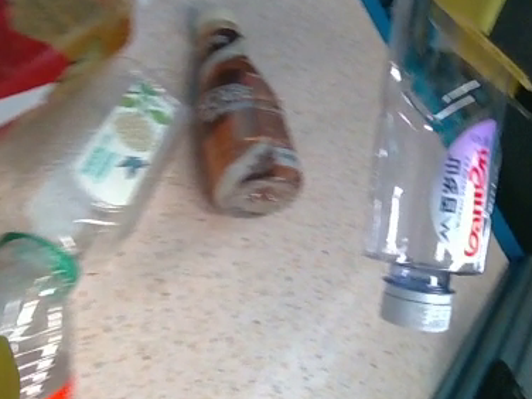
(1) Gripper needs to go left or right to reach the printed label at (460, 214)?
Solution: Right.
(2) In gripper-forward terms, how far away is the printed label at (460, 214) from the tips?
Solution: About 13.9 centimeters.
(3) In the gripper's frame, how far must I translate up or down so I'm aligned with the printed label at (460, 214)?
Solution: 5.6 centimeters down.
